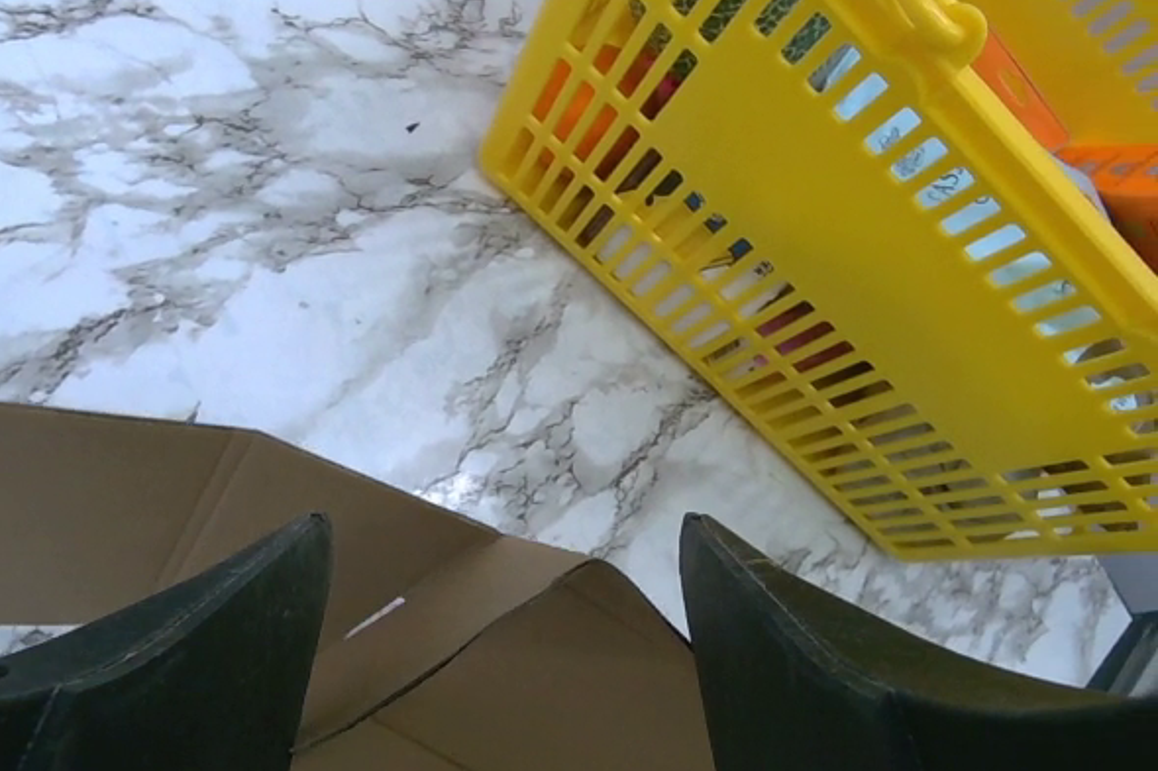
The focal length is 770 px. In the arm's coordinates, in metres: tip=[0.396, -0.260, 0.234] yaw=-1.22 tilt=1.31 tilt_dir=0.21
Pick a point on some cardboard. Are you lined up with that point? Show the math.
Cardboard: pixel (505, 740)
Where the gripper would land if it went straight down: (291, 656)
Offset right in the image ≈ 0.098 m
Offset up in the image ≈ -0.033 m
Image right, in the arm's axes = (cos(yaw), sin(yaw)) = (cos(-1.22), sin(-1.22)) = (0.344, -0.939)
Image up, in the arm's axes = (-sin(yaw), cos(yaw)) = (0.939, 0.344)
Move = offset right × image right + offset up × image up = 0.098 × (0.344, -0.939) + (-0.033) × (0.939, 0.344) = (0.003, -0.103) m
Goal = tip + move = (0.396, -0.260) + (0.003, -0.103) = (0.399, -0.363) m
Length of the move = √(0.003² + (-0.103)²) = 0.103 m
Lined up (within 0.02 m)? 0.103 ≥ 0.02, so no
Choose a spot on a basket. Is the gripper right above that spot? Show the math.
Basket: pixel (762, 142)
Where the gripper would land if it went straight down: (291, 656)
Offset right in the image ≈ 0.144 m
Offset up in the image ≈ 0.204 m
Image right, in the arm's axes = (cos(yaw), sin(yaw)) = (cos(-1.22), sin(-1.22)) = (0.344, -0.939)
Image up, in the arm's axes = (-sin(yaw), cos(yaw)) = (0.939, 0.344)
Move = offset right × image right + offset up × image up = 0.144 × (0.344, -0.939) + 0.204 × (0.939, 0.344) = (0.241, -0.065) m
Goal = tip + move = (0.396, -0.260) + (0.241, -0.065) = (0.637, -0.325) m
Length of the move = √(0.241² + (-0.065)²) = 0.250 m
Lined up (within 0.02 m)? 0.250 ≥ 0.02, so no
